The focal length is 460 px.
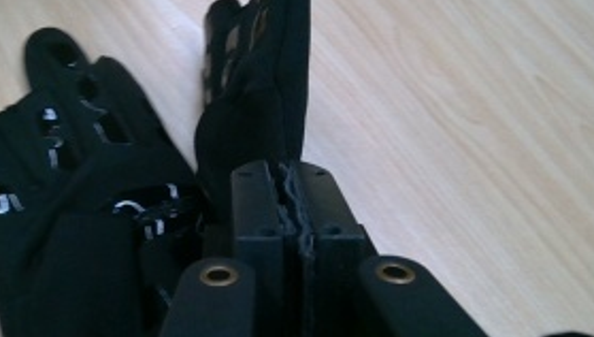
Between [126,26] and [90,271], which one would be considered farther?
[126,26]

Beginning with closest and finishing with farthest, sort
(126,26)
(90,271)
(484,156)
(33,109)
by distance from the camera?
(90,271) → (33,109) → (126,26) → (484,156)

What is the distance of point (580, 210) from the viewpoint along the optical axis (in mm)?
275

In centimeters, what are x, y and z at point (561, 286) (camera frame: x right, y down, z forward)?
(13.1, 6.0, 25.1)

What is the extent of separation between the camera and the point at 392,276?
74 mm

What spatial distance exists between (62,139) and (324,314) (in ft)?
0.533

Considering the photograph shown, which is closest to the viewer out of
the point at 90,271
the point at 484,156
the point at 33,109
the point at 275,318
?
the point at 275,318

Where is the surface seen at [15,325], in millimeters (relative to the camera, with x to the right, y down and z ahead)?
(-107, 60, 164)

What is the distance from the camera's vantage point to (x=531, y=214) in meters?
0.265

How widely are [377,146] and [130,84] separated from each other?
13.3 cm

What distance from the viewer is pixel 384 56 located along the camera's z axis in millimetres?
284

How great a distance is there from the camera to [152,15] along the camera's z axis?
25.1 cm

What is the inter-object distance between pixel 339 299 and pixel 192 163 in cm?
15.6

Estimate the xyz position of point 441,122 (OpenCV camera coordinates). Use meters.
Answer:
(0.081, -0.026, 0.275)

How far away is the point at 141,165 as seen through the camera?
0.656ft

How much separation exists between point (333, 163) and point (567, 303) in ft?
0.442

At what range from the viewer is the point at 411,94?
0.277m

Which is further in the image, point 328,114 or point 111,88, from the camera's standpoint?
point 328,114

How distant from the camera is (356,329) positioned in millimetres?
77

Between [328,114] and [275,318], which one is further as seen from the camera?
[328,114]

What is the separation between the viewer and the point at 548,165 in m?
0.283

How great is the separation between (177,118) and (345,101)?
0.308 feet

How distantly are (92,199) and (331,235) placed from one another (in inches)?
5.61
